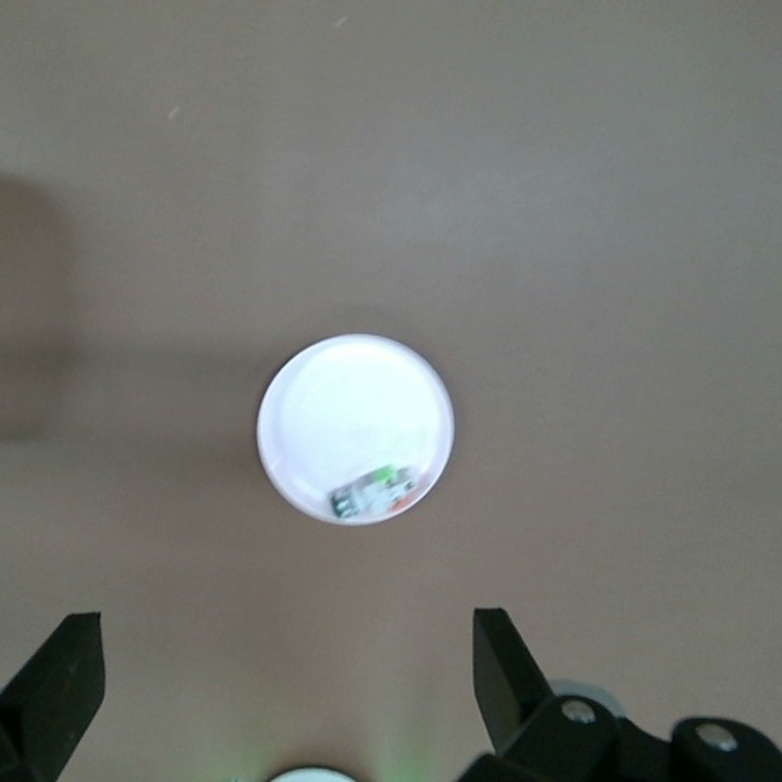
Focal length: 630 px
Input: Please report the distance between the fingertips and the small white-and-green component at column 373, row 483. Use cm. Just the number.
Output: 44.3
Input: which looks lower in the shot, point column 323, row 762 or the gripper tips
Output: point column 323, row 762
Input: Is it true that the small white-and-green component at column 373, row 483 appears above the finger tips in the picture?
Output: yes
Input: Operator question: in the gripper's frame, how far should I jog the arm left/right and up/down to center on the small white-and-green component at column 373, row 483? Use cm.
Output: right: 5.7, then down: 7.6
